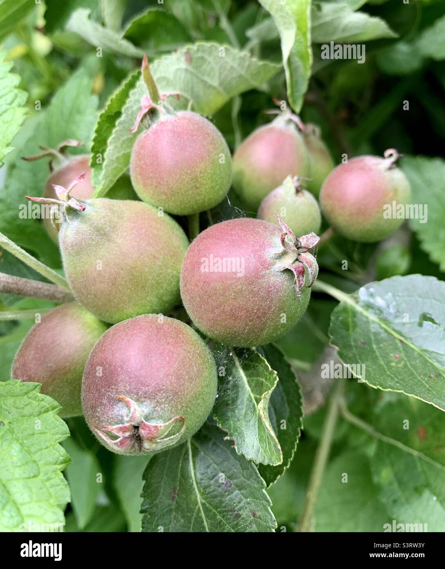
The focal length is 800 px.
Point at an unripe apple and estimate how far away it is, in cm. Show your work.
Position in the image: (119, 255)
Opposite edges: (28, 198), (175, 303)
Size in the image = √((175 − 28)² + (303 − 198)²) = 181 px
Real size ≈ 4.2 cm
Distance = focal length × real size / size in the image = 800 × 4.2 / 181 = 18.6 cm
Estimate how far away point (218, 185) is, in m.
0.20
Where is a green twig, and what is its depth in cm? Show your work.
Position in the image: (320, 459)
Opposite edges: (303, 531), (342, 379)
Size in the image = √((342 − 303)² + (531 − 379)²) = 157 px
Real size ≈ 5.1 cm
Distance = focal length × real size / size in the image = 800 × 5.1 / 157 = 26.0 cm
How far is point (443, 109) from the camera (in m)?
0.31
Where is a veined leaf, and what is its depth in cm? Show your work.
Position in the image: (204, 488)
Opposite edges: (145, 482), (268, 499)
Size in the image = √((268 − 145)² + (499 − 482)²) = 124 px
Real size ≈ 3.2 cm
Distance = focal length × real size / size in the image = 800 × 3.2 / 124 = 20.6 cm
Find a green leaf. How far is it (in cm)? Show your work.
Position in the image: (194, 84)
Opposite edges: (95, 194), (245, 52)
Size in the image = √((245 − 95)² + (194 − 52)²) = 207 px
Real size ≈ 5.7 cm
Distance = focal length × real size / size in the image = 800 × 5.7 / 207 = 22.0 cm
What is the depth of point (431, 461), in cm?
24.5
